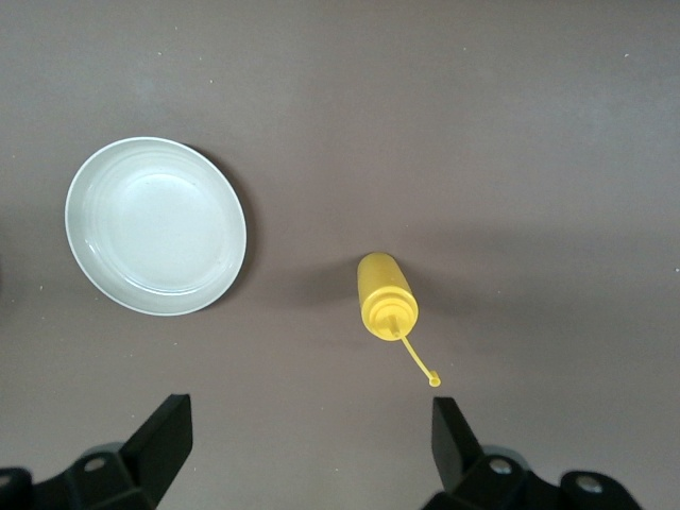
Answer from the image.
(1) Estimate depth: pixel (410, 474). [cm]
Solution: 55.1 cm
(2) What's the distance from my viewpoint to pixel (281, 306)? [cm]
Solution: 49.3 cm
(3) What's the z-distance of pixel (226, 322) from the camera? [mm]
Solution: 499 mm
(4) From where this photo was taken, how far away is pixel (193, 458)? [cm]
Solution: 54.9 cm
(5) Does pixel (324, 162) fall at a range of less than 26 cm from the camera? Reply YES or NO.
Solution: NO
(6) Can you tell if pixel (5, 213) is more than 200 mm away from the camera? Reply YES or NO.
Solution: YES
